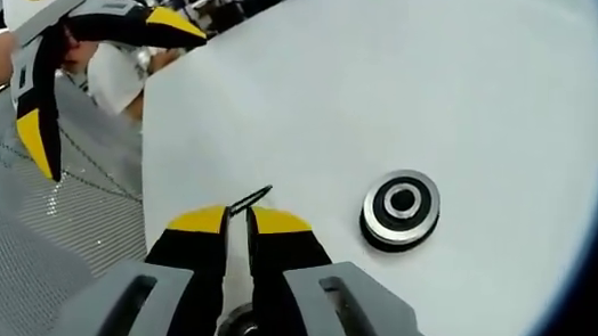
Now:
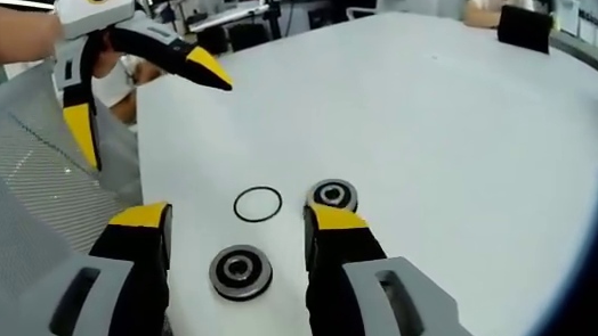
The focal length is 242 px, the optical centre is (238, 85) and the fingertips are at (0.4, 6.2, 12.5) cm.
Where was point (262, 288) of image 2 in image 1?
out of view
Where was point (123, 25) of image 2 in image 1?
[76, 12]
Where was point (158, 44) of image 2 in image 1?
[115, 19]
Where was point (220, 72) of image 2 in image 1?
[188, 26]
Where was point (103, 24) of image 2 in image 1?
[54, 18]
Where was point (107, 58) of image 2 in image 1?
[80, 54]
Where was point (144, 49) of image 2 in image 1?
[105, 29]
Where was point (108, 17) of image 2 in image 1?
[57, 9]
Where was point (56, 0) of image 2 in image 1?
[3, 11]
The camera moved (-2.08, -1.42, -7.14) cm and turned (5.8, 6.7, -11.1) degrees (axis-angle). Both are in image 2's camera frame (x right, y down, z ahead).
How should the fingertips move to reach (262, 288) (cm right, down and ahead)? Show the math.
Match in image 1: out of view, so can't triangulate
Depth by eye ≈ 11.3 cm
Right of the camera ≈ 1.5 cm
Down from the camera ≈ 13.0 cm
From the fingertips = (right, down, depth) - fingertips = (1.5, 13.0, 11.3) - (0.4, 6.2, 12.5) = (1.1, 6.8, -1.2) cm
Between the fingers? no
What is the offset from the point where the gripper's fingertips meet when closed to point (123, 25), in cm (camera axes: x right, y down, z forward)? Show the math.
Match in image 1: (76, 12)
Lens distortion: too large to triangulate
Depth by eye ≈ 20.9 cm
Right of the camera ≈ -11.0 cm
Down from the camera ≈ -5.8 cm
From the fingertips = (right, down, depth) - fingertips = (-11.0, -5.8, 20.9) - (0.4, 6.2, 12.5) = (-11.4, -12.0, 8.4) cm
Between the fingers? no
